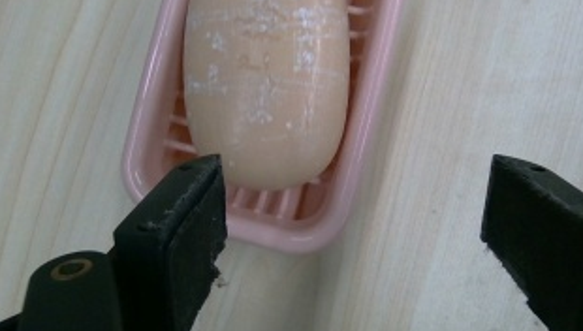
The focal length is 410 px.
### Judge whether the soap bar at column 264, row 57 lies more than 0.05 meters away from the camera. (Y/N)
Y

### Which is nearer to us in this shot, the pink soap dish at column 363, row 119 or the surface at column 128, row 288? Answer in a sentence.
That would be the surface at column 128, row 288.

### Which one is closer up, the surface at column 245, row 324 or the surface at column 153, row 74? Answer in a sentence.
Pretty sure it's the surface at column 153, row 74.

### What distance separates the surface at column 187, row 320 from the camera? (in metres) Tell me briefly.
0.076 meters from the camera.

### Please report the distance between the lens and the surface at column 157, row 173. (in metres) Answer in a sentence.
The surface at column 157, row 173 sits about 0.159 meters away.

